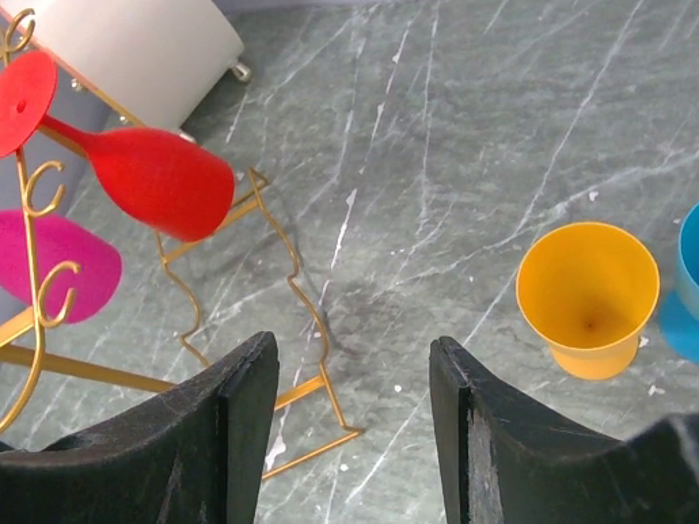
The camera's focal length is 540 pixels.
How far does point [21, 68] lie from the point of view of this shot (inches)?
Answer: Approximately 14.1 in.
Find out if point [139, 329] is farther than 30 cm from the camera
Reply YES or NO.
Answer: YES
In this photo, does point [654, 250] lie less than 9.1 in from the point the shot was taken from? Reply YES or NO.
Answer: NO
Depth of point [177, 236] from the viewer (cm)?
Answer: Somewhere near 46.1 cm.
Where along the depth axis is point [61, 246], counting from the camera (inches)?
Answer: Around 17.4 in.
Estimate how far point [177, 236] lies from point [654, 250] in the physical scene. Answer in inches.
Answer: Somewhere around 16.5 in.
